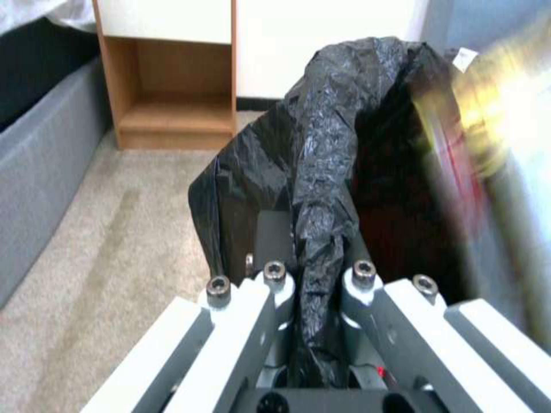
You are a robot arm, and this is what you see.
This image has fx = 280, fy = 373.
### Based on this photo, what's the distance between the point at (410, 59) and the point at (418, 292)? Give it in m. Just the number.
0.111

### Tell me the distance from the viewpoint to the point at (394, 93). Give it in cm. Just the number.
15.0

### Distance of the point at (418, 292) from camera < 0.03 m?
Nope.

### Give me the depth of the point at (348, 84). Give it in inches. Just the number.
5.0

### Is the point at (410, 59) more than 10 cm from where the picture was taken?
Yep.

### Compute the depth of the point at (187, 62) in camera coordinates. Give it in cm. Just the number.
113.9

